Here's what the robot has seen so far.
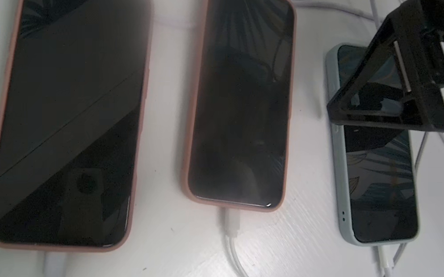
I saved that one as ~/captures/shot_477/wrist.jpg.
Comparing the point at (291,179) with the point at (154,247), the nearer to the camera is the point at (154,247).
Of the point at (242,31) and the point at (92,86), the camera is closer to the point at (92,86).
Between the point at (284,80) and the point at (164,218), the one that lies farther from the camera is the point at (284,80).
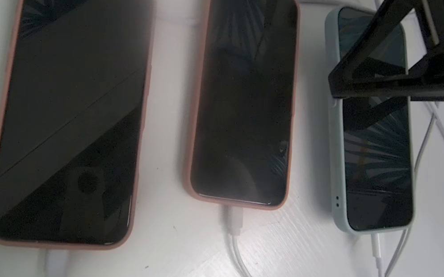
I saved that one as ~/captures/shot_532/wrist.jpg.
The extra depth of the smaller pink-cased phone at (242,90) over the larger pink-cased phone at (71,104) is 0.052 metres.
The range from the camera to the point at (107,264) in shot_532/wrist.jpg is 0.158 metres.
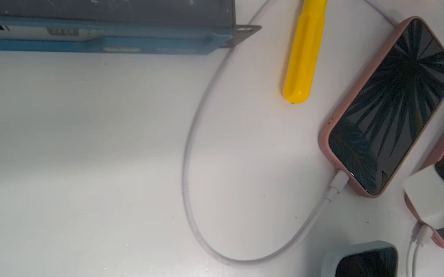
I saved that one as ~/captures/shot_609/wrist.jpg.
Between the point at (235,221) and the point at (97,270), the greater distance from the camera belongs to the point at (235,221).
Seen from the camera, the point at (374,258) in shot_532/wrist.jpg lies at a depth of 0.244 metres.
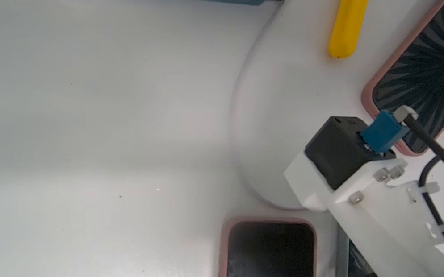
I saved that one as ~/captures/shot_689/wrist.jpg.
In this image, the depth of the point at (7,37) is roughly 0.183 metres.
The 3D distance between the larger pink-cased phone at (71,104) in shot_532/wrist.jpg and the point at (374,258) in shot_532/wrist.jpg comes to 0.239 metres.
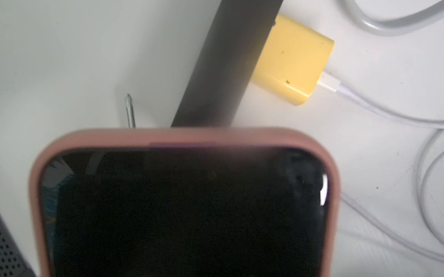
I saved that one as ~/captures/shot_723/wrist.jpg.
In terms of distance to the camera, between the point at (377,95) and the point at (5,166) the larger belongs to the point at (377,95).
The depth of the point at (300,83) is 0.196 metres.
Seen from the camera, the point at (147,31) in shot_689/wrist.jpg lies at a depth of 0.215 metres.
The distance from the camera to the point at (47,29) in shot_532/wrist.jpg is 0.152 metres.
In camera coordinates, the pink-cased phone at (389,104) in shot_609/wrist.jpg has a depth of 0.276 metres.
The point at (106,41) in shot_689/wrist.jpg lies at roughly 0.205 metres from the camera.
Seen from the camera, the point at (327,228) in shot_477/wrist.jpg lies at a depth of 0.233 metres.
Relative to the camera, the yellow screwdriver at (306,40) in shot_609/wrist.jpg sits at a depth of 0.241 metres.
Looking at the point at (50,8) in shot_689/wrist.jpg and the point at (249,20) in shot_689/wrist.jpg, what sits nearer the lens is the point at (50,8) in shot_689/wrist.jpg.
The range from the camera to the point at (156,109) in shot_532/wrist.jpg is 0.185 metres.
